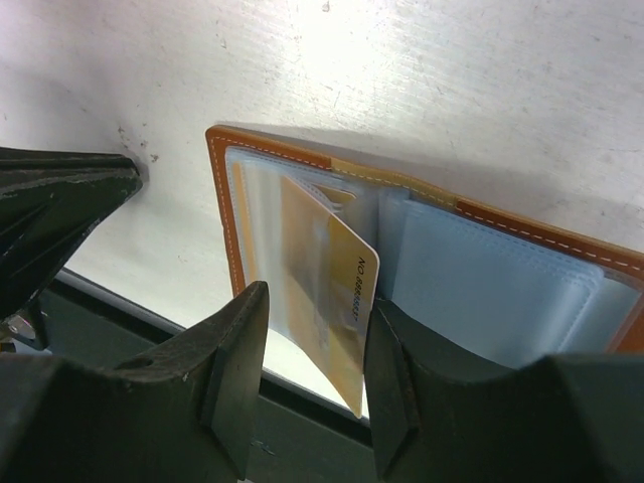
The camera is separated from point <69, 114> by 7.1 in.
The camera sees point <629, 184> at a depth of 4.6 in.
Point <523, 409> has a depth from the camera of 1.5 in.
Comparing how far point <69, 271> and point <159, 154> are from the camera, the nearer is point <159, 154>.
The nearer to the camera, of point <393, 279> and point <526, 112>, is point <526, 112>.
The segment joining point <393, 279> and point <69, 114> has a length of 6.5 in.
